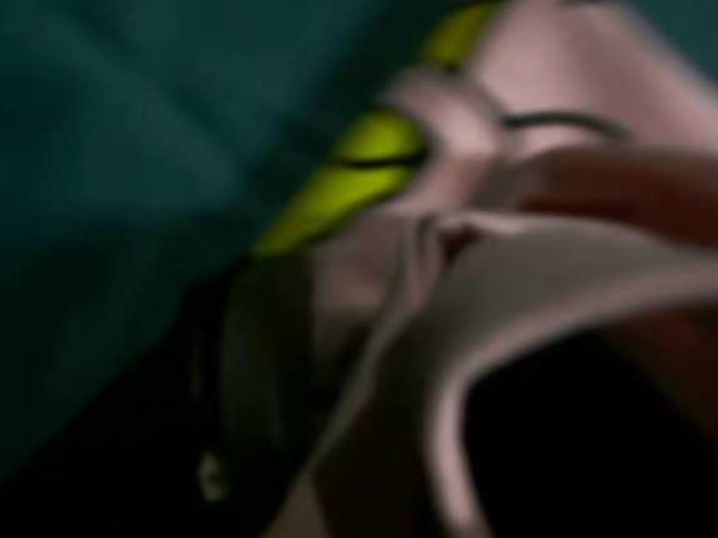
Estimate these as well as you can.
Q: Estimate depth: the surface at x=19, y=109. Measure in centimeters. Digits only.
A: 17.5
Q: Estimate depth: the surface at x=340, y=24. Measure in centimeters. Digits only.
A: 16.1
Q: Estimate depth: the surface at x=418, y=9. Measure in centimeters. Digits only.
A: 15.6
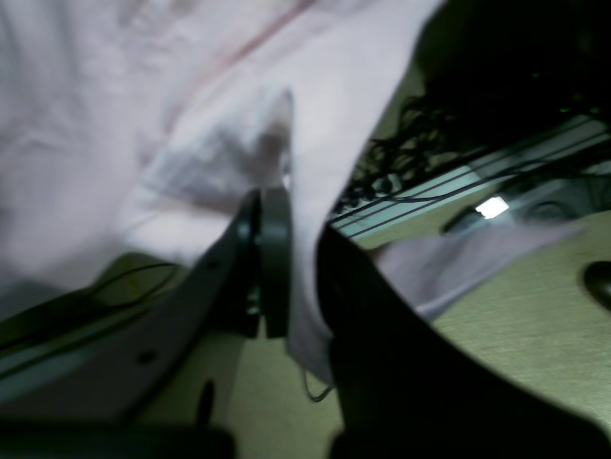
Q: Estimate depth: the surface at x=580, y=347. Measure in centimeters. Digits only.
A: 77.6
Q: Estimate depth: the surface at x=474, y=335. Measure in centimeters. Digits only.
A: 83.0
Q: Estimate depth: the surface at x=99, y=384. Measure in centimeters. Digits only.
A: 4.9
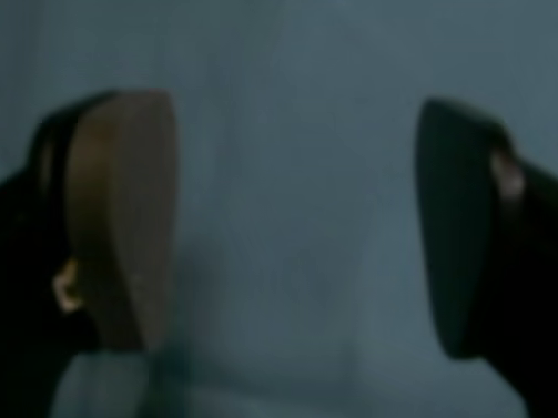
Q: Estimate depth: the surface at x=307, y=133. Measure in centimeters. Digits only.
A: 19.6
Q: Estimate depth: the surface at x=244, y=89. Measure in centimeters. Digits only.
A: 20.1
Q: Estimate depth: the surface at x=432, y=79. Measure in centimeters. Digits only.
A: 19.2
